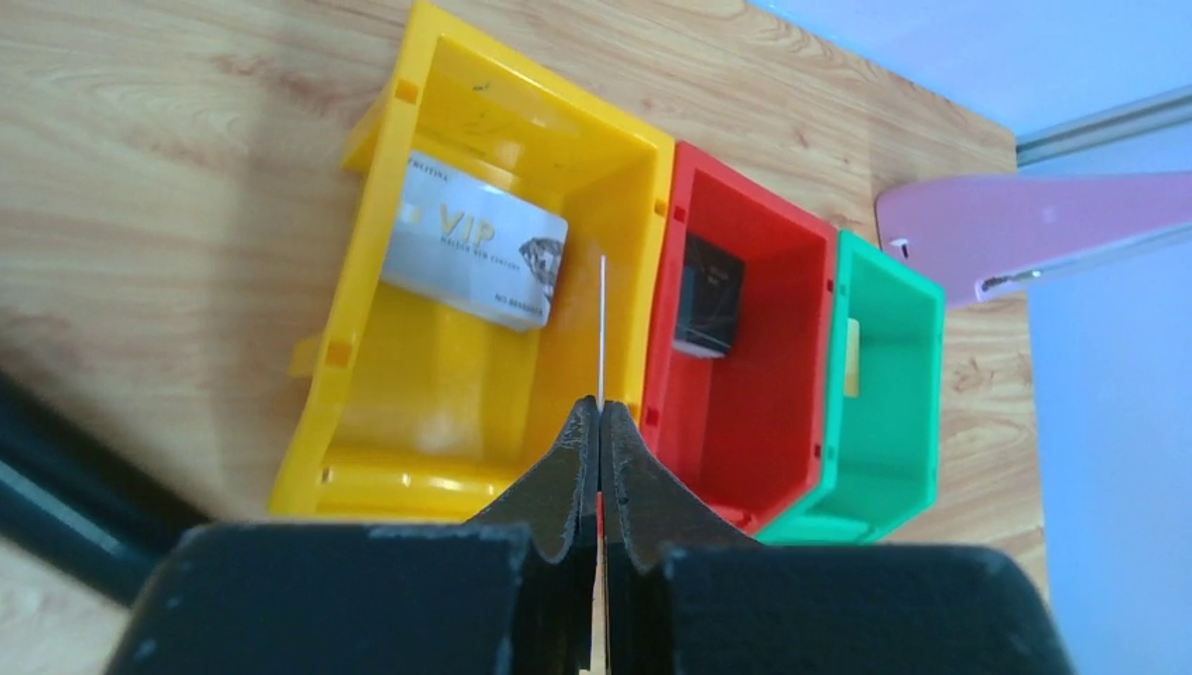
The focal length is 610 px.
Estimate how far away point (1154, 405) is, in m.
0.623
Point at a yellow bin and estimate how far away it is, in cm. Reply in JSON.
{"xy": [444, 393], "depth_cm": 27.6}
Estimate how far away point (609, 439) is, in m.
0.116
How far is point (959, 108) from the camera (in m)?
0.613
